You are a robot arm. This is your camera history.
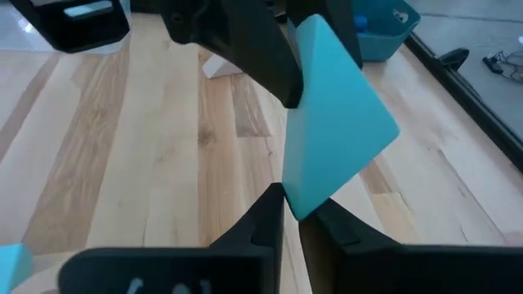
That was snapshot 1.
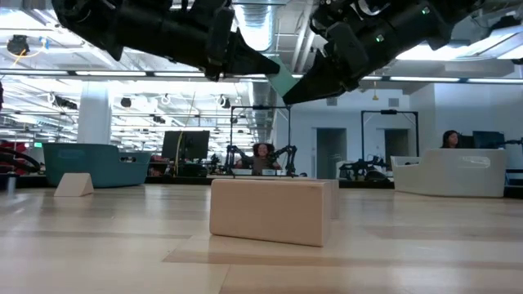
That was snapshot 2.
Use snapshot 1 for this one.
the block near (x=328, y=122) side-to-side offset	Right: 0.9 cm
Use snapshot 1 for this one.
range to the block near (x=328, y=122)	8.3 cm
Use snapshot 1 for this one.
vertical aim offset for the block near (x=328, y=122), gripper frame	Up: 3.4 cm
